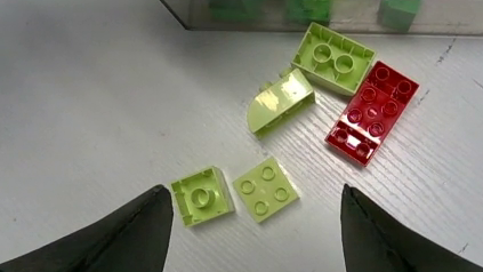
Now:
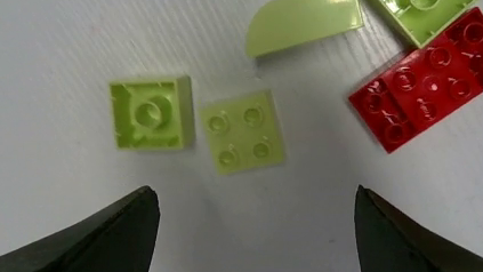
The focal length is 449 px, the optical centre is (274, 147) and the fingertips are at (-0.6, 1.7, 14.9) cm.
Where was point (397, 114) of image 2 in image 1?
[359, 138]
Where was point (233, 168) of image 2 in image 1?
[265, 213]
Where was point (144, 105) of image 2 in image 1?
[195, 191]
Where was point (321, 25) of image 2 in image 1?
[288, 100]
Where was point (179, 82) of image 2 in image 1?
[215, 169]
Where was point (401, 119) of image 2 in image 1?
[363, 141]
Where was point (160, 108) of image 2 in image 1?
[206, 190]
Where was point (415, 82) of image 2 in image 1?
[361, 115]
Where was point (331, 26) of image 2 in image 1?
[294, 98]
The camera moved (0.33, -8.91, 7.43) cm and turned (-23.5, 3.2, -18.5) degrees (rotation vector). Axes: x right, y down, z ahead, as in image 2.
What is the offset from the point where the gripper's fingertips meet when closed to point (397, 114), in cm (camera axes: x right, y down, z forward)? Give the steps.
Same point in image 1: (359, 138)
Lens distortion: small
With the camera's turn undone = (359, 138) rotated by (23.5, -3.2, 18.5) degrees = (369, -27)
Disparity in y = -27 - 114 = -141 px
Pixels from centre = -27 - 147 = -174 px
Depth = (focal length * move down - pixels from centre * move ahead) / disparity = (449 * (-8.91) - (-174) * 7.43) / (-141) = (-4000.59 - (-1292.82)) / (-141) = -2707.77 / (-141) = 19.2 cm
Right of the camera = (x - centre x) * depth / focal length = (397 - 274) * 19.2 / 449 = 5.3 cm
Down from the camera = (y - centre y) * depth / focal length = (114 - 147) * 19.2 / 449 = -1.4 cm
Offset = (right, down, depth) - fingertips = (5.3, -1.4, 19.2) - (-0.6, 1.7, 14.9) = (5.9, -3.1, 4.3) cm
Between the fingers? no
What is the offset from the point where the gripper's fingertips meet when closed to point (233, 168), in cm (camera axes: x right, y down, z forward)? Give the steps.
Same point in image 1: (265, 213)
Lens distortion: small
With the camera's turn undone = (265, 213) rotated by (23.5, -3.2, 18.5) degrees = (249, 18)
Disparity in y = 18 - 168 = -150 px
Pixels from centre = 18 - 147 = -129 px
Depth = (focal length * move down - pixels from centre * move ahead) / disparity = (449 * (-8.91) - (-129) * 7.43) / (-150) = (-4000.59 - (-958.47)) / (-150) = -3042.12 / (-150) = 20.3 cm
Right of the camera = (x - centre x) * depth / focal length = (233 - 274) * 20.3 / 449 = -1.9 cm
Down from the camera = (y - centre y) * depth / focal length = (168 - 147) * 20.3 / 449 = 0.9 cm
Offset = (right, down, depth) - fingertips = (-1.9, 0.9, 20.3) - (-0.6, 1.7, 14.9) = (-1.3, -0.8, 5.4) cm
Between the fingers? no
